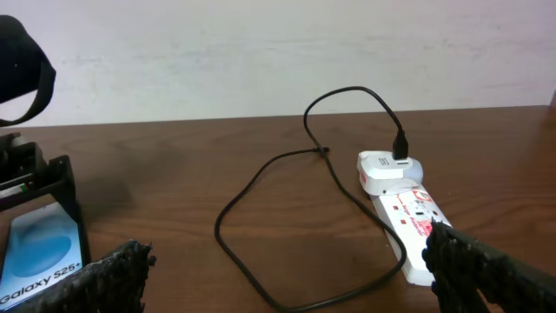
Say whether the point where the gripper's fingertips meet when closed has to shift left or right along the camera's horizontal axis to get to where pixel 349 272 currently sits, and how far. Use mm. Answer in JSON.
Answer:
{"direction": "right", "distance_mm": 74}

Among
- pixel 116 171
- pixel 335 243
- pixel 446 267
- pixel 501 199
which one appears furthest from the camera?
pixel 116 171

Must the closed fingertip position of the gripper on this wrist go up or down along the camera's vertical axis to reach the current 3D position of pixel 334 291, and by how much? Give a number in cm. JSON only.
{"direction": "down", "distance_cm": 9.2}

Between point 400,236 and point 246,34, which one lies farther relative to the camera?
point 246,34

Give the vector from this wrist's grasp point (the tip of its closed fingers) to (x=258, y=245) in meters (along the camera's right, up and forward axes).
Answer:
(-0.019, -0.066, 0.220)

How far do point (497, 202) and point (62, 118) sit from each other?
0.830m

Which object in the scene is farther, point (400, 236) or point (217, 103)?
point (217, 103)

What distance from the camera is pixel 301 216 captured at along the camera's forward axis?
34.8 centimetres

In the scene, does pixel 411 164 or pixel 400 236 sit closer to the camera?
pixel 400 236

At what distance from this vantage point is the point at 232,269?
0.289 metres

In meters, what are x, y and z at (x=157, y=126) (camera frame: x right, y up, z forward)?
(-0.255, 0.062, 0.610)

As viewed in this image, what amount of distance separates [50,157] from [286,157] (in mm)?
437

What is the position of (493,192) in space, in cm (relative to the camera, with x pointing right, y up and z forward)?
(28.4, -4.9, 36.4)

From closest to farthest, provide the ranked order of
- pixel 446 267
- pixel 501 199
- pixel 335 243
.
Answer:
1. pixel 446 267
2. pixel 335 243
3. pixel 501 199

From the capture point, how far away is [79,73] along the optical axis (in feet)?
1.920

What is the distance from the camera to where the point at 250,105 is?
1.995ft

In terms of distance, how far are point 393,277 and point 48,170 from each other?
37.1 cm

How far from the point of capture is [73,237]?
32.6 centimetres

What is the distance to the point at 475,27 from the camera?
51.4 centimetres

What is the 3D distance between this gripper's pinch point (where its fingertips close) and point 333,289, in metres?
0.199

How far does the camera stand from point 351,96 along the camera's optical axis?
59.3cm

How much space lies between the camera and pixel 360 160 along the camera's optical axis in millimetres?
386

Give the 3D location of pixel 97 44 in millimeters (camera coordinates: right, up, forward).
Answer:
(-352, 219, 554)

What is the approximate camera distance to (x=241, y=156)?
18.98 inches

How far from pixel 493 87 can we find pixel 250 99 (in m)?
0.499

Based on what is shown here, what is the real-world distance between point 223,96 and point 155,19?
0.624ft

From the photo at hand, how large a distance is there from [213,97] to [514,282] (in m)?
0.592
